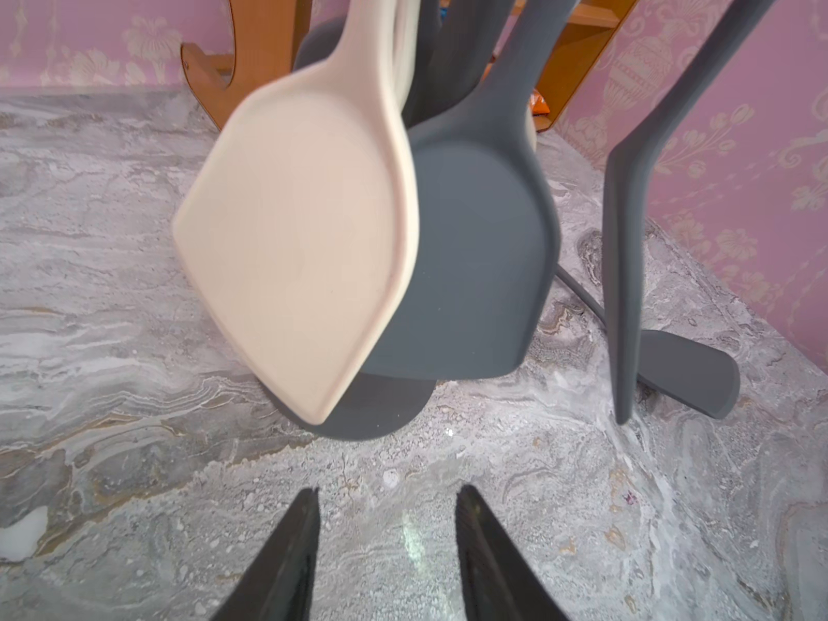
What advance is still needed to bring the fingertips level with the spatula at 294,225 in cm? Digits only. 4.7
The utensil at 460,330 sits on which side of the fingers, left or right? right
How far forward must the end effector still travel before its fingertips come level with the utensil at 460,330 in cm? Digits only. 5.7
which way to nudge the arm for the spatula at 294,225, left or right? left
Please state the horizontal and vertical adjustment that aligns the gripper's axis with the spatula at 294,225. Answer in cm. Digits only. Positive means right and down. -3.0, -5.9
